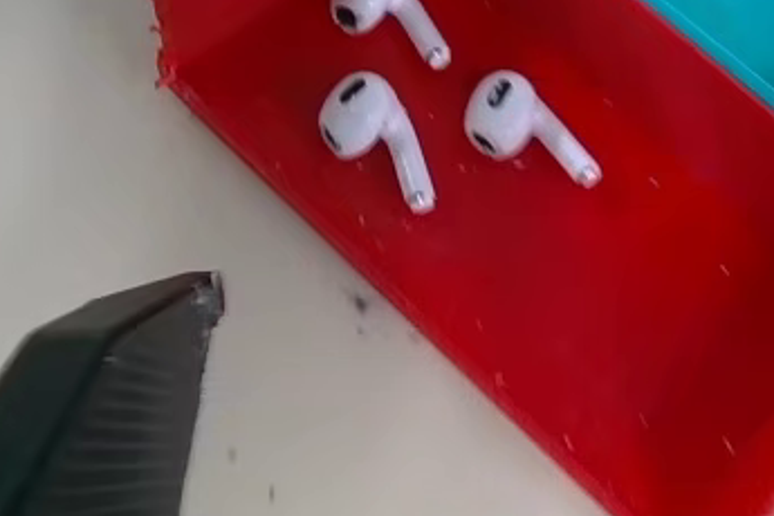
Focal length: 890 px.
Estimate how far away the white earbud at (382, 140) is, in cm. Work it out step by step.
Real size ≈ 3.2 cm
Opposite edges: (333, 90), (434, 192)
Apparent size = √((434 - 333)² + (192 - 90)²) = 144 px
Distance = focal length × real size / apparent size = 890 × 3.2 / 144 = 19.8 cm
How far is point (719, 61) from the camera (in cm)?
20.3
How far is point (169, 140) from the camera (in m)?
0.212
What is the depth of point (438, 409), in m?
0.201
